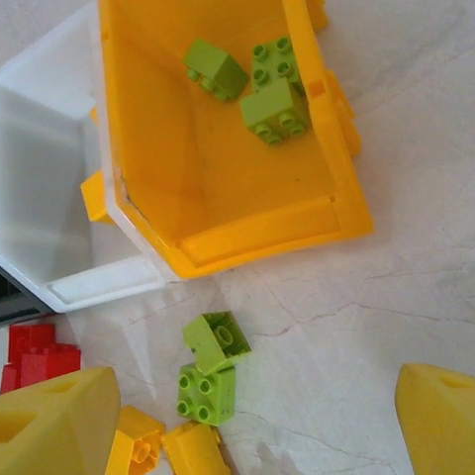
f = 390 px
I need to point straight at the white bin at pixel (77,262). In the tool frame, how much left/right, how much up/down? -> 141 mm left; 82 mm down
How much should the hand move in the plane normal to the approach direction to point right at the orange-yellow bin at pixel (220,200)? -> 23 mm left; 22 mm down
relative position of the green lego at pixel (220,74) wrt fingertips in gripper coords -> 21 mm left; 57 mm up; 200 mm forward
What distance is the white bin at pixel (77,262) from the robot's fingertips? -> about 260 mm
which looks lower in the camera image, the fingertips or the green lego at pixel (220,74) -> the fingertips
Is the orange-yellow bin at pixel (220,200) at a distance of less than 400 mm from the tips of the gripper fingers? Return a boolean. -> true
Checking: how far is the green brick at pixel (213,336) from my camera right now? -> about 228 mm
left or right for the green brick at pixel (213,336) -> left
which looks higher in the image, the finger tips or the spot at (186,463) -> the finger tips
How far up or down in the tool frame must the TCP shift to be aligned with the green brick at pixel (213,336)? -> 80 mm down
